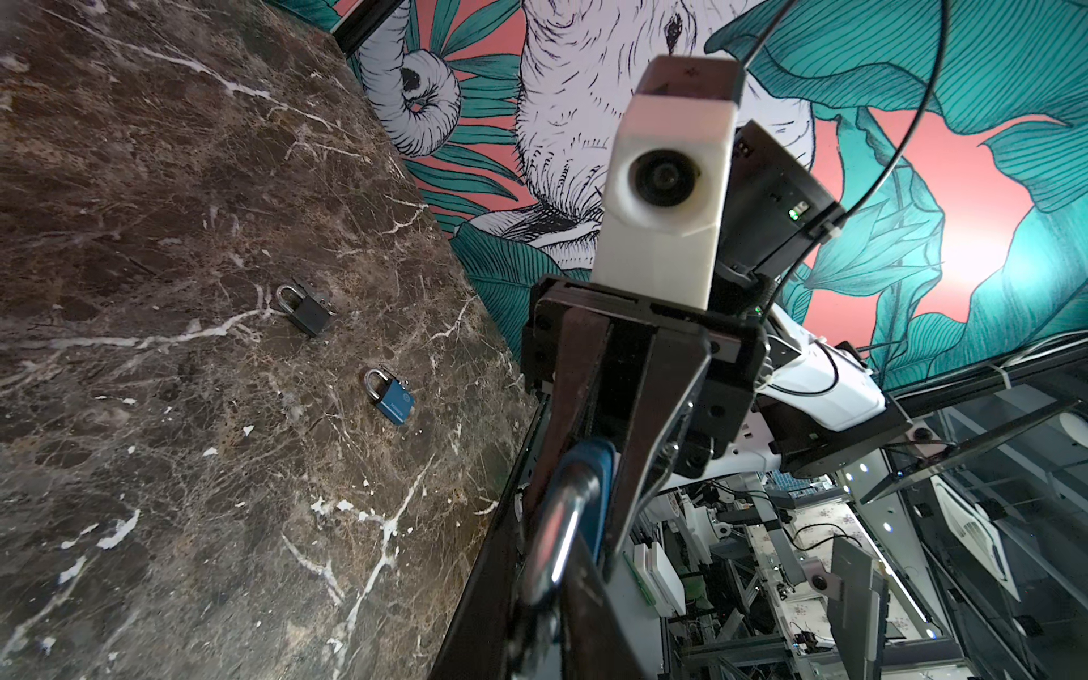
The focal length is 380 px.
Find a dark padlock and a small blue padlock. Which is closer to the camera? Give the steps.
Dark padlock: pixel (311, 315), depth ~ 37.2 cm
Small blue padlock: pixel (394, 402), depth ~ 41.7 cm
Comparison: 37.2 < 41.7
Answer: dark padlock
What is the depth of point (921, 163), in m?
0.566
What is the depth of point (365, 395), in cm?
40.4
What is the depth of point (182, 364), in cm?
27.4
